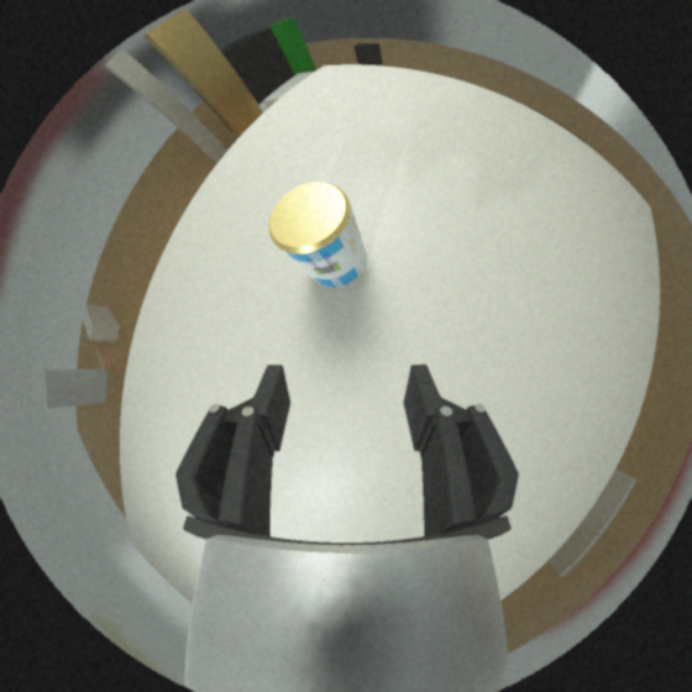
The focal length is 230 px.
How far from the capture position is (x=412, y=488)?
247 mm

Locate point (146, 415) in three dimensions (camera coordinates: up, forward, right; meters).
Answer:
(-0.148, 0.354, -0.422)

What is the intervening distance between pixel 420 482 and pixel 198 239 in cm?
51.6

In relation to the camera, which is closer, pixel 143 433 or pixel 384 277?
pixel 384 277

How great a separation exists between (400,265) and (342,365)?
137mm

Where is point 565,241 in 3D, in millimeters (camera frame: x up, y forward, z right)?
(152, 209, 319)

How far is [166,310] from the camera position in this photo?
34.3 centimetres

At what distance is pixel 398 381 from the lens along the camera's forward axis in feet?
0.84

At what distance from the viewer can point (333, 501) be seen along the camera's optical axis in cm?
26.6

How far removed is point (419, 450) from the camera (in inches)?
3.58

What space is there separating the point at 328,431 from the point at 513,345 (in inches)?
9.74

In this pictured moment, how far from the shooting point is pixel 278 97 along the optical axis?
2.530ft

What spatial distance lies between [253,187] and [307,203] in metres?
0.24

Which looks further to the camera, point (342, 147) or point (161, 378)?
point (161, 378)

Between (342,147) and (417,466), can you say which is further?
(342,147)

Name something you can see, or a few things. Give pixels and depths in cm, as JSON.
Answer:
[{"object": "can", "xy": [319, 234], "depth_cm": 16.6}]

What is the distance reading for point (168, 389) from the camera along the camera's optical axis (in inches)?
13.20

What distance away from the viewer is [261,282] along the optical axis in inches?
11.74
